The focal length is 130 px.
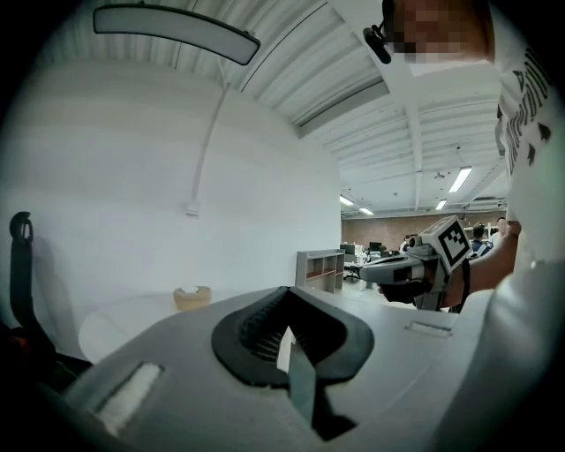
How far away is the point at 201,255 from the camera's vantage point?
83.9 cm

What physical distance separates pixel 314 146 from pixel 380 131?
0.91 m

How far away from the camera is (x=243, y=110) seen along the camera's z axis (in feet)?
3.40

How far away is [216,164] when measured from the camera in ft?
3.00

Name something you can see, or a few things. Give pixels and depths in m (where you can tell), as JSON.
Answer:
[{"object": "small box", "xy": [192, 297], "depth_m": 0.609}, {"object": "wall", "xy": [133, 177]}]

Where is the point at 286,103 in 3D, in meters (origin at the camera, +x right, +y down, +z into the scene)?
(0.029, -1.315, 1.163)

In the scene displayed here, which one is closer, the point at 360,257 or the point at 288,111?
the point at 288,111

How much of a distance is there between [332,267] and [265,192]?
4.392 feet

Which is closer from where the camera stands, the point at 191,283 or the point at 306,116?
the point at 191,283

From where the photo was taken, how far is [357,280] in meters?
3.78

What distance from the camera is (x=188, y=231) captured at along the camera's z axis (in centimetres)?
79.2

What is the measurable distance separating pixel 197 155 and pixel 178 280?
89.2 centimetres

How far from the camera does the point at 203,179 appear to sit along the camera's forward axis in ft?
2.81

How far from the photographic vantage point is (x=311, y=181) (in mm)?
1620

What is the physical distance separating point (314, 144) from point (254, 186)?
122.7 cm

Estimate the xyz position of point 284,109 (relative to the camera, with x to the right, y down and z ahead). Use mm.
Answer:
(10, -1313, 1243)

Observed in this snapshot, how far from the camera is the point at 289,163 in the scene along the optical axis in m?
1.39

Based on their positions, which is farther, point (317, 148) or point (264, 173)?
point (317, 148)
